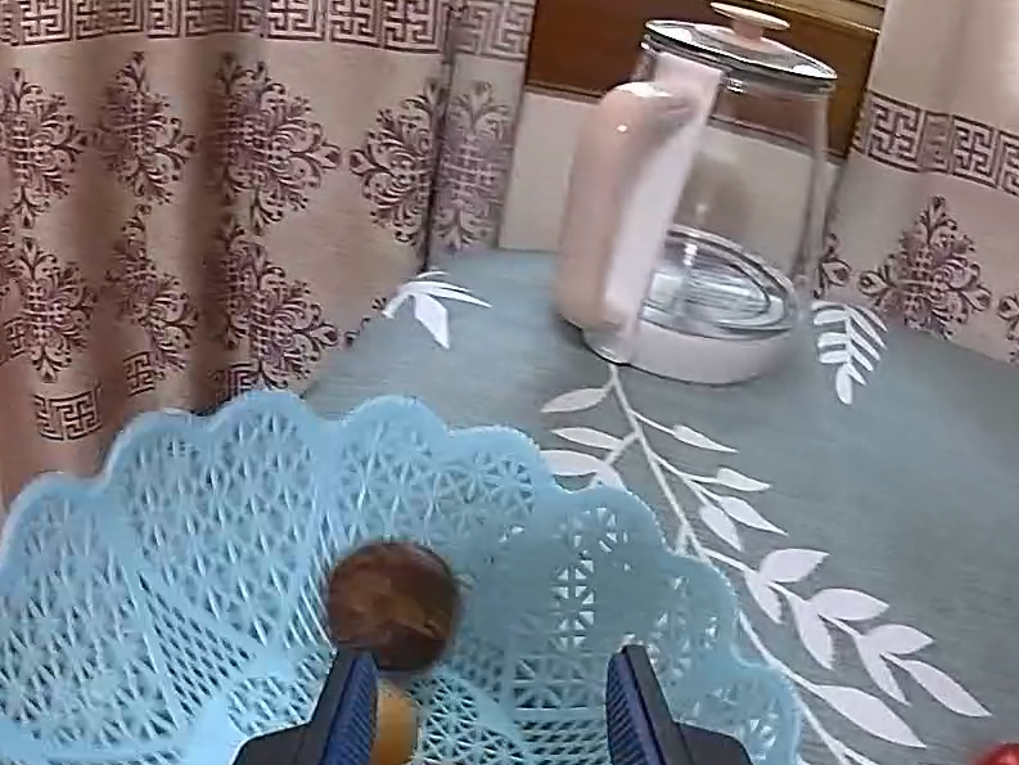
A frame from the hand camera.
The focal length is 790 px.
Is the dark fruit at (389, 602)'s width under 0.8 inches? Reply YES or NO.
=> NO
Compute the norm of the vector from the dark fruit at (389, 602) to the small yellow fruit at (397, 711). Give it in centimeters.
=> about 3.9 centimeters
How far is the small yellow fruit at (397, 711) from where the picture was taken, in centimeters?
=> about 20.5 centimeters
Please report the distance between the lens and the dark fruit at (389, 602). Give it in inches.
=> about 9.2 inches
